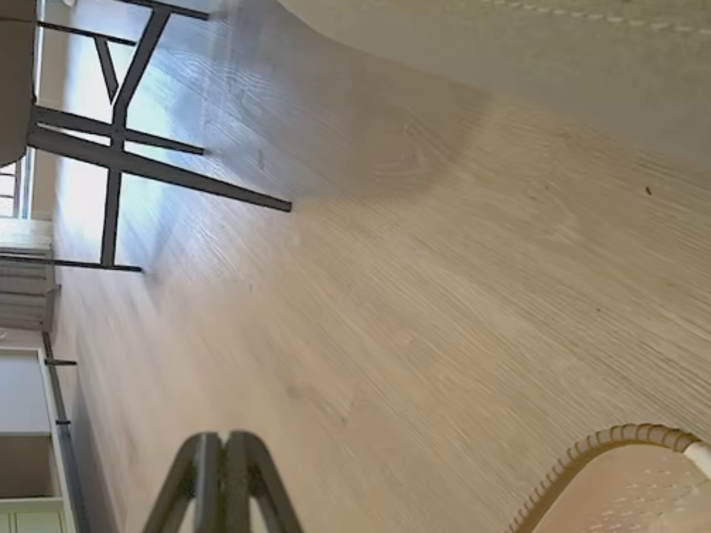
If I'm looking through this camera, how far away is the surface at 328,160? 1.03 m
Tell me the distance from the viewpoint to the surface at 266,299. 1.19 m
Let me know the depth of the surface at 221,297. 1.38 m
Is the surface at 257,140 out past 3 m from the camera? no
What's the distance to the surface at 546,332 from the camera position? 0.66 m
Camera-to-surface at 27,225 range? 3.69 m
What distance separates the surface at 177,123 from the camera? 1.71 m
